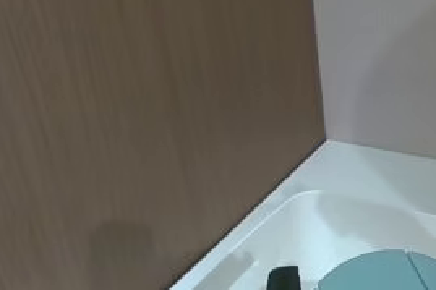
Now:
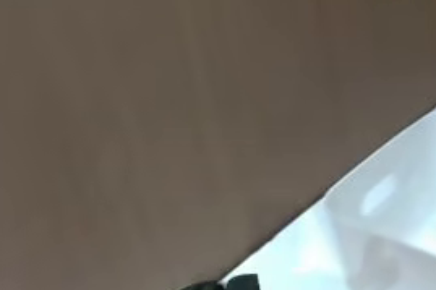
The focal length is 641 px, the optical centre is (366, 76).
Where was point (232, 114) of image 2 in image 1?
[75, 210]
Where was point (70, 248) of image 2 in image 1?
out of view
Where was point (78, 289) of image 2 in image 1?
out of view
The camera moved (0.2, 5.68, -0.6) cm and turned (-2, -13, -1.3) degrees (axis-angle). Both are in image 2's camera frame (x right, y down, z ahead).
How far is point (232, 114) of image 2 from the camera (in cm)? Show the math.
Match in image 1: (75, 210)
Lens distortion: small
Without the rotation = (75, 210) rotated by (2, 13, 1.3) degrees = (235, 174)
Disparity in y = 174 - 114 = 60 px
Pixels from centre = 174 - 76 = 98 px
Depth = (focal length * move down - pixels from centre * move ahead) / disparity = (641 * 5.68 - 98 * (-0.6)) / 60 = (3640.88 - (-58.8)) / 60 = 3699.68 / 60 = 61.7 cm
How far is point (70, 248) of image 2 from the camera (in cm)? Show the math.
Match in image 1: out of view, so can't triangulate
Estimated depth: about 50.1 cm
